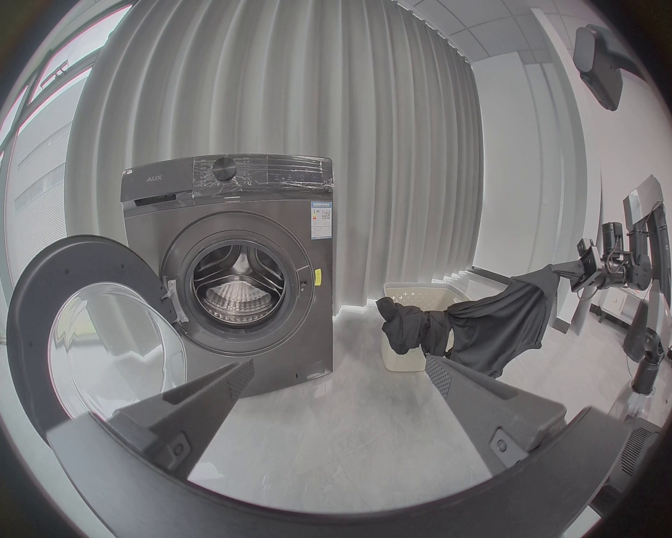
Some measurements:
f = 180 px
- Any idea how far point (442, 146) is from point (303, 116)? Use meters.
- approx 1.208 meters
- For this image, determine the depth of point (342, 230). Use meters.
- That's 1.075 meters.
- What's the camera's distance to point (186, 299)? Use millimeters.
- Maybe 413 millimeters.
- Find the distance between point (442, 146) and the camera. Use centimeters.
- Close to 122.4 centimeters.
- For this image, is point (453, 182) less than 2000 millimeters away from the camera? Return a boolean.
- true
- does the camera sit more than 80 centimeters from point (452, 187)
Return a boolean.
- true
